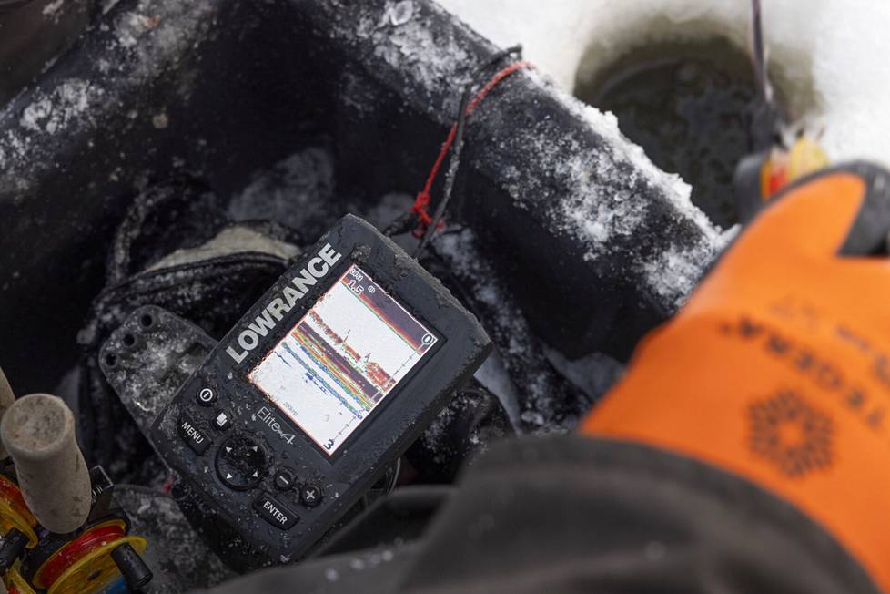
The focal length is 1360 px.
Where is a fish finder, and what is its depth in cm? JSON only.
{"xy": [318, 391], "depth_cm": 63.7}
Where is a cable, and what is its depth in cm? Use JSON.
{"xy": [458, 144], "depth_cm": 66.5}
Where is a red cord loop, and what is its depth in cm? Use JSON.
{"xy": [447, 146], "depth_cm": 67.7}
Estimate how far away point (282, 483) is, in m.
0.627
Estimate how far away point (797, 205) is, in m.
0.477
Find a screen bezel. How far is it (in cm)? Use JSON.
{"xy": [298, 315], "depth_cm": 64.3}
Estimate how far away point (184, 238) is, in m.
0.759
